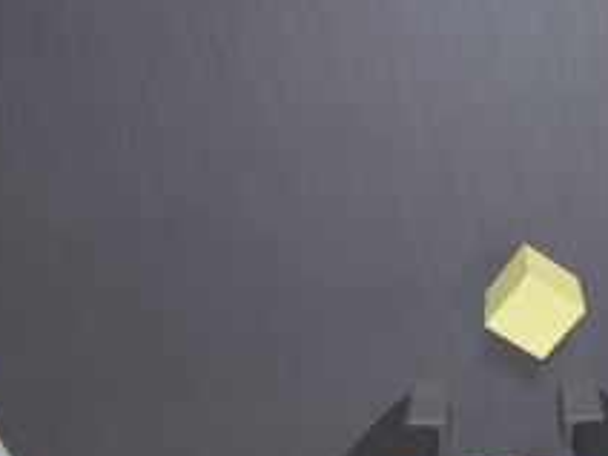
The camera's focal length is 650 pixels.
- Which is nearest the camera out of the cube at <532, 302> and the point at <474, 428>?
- the cube at <532, 302>
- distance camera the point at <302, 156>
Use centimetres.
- 18.9 centimeters
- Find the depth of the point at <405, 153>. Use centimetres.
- 18.0 centimeters
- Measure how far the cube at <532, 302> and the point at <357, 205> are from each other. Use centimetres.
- 5.8 centimeters
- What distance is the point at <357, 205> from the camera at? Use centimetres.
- 19.0 centimeters
